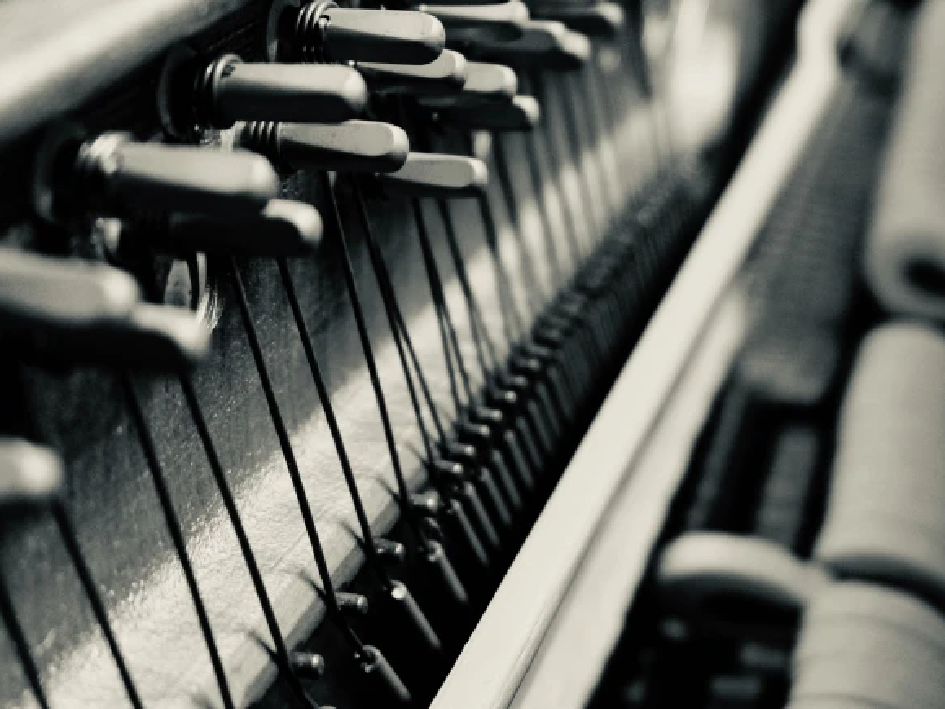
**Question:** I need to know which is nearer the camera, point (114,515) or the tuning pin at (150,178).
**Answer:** the tuning pin at (150,178)

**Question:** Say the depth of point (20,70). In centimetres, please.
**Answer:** 22.2 centimetres

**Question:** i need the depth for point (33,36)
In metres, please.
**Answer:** 0.228 metres

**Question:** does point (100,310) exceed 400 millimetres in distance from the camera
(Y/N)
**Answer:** N

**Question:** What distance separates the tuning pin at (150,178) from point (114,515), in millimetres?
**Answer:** 81 millimetres

